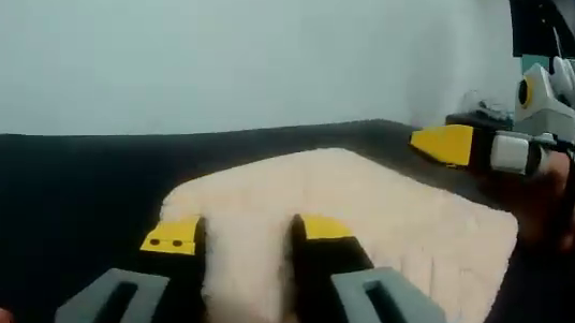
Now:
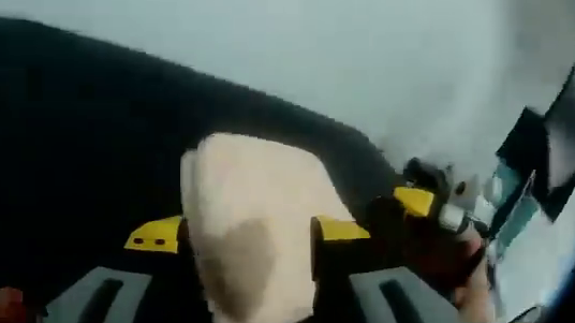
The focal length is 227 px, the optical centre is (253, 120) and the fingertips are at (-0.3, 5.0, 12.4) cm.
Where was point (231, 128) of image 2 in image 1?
[219, 167]
